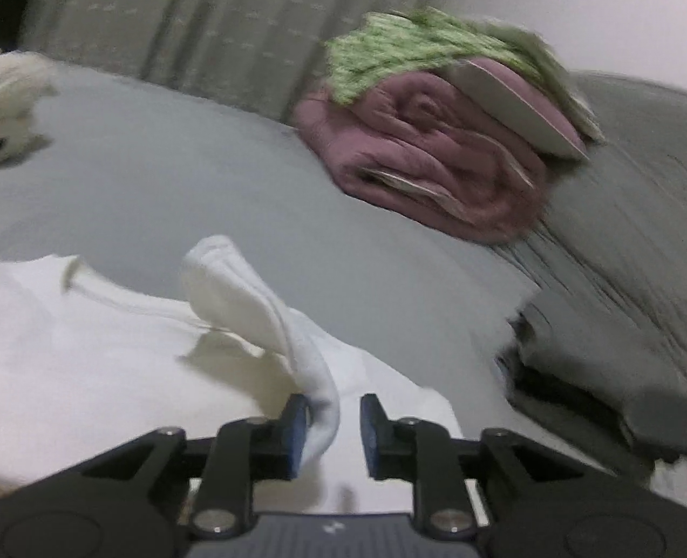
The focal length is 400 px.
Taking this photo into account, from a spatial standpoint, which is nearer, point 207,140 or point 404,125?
point 207,140

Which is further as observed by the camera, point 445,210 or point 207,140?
point 445,210

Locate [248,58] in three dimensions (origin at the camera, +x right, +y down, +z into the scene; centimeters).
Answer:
(-50.1, -120.2, 191.0)

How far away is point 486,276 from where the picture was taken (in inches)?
26.29

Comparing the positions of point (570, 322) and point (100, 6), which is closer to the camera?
point (570, 322)

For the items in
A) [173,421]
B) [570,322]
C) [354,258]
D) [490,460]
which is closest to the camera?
[490,460]

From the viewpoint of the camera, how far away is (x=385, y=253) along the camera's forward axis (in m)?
0.53

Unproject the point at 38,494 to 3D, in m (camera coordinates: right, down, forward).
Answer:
(-0.056, 0.038, 0.050)

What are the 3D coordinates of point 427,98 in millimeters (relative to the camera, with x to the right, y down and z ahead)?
(169, -363, 741)

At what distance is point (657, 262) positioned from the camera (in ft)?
1.97

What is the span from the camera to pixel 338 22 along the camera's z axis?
6.222ft

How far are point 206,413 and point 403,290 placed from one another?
30.6 centimetres

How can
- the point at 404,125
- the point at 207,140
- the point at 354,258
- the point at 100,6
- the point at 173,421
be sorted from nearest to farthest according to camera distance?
the point at 173,421
the point at 354,258
the point at 207,140
the point at 404,125
the point at 100,6

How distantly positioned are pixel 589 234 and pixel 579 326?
0.52 m

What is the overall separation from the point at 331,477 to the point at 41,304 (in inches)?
6.81

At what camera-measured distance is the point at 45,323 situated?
0.16m

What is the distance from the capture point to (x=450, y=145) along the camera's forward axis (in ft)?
2.56

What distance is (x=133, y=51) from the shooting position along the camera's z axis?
5.555ft

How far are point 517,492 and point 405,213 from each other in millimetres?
749

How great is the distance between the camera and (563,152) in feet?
2.75

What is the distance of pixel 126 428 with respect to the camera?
142 mm

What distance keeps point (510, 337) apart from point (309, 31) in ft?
6.76

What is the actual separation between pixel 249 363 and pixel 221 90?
84.40 inches
